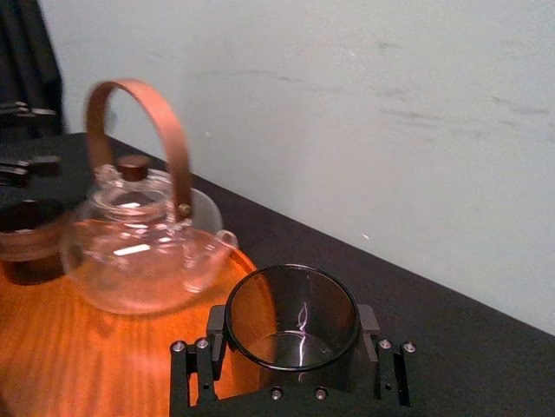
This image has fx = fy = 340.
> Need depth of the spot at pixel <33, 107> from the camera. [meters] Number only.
0.856
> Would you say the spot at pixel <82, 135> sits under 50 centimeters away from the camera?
no
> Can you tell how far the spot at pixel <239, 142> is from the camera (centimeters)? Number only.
51.1
